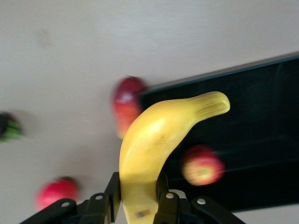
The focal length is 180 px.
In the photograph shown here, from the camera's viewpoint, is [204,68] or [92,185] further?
[92,185]

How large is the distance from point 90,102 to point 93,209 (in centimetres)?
29.1

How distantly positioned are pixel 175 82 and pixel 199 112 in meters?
0.21

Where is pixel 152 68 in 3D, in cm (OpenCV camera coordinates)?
(0.3, -8.6, 34.1)

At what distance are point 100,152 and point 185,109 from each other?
0.31m

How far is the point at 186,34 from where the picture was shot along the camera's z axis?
319mm

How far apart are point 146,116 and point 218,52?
245mm

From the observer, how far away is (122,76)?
13.73 inches

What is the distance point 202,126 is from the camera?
371 mm

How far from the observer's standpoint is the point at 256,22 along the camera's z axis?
30.5 cm

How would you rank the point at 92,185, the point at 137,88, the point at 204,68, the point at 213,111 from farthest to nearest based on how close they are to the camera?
the point at 92,185 → the point at 204,68 → the point at 137,88 → the point at 213,111

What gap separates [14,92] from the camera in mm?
373

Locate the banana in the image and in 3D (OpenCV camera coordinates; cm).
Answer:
(154, 140), at (0.3, 2.0, 14.0)

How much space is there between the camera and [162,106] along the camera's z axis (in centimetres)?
14.6

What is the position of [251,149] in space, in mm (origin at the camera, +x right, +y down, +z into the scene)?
(213, 74, 380)

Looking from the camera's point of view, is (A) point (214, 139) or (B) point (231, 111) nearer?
(B) point (231, 111)

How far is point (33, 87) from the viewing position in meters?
0.37

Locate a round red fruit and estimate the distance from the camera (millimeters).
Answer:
(55, 191), 385 millimeters

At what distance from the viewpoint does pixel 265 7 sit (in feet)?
0.98
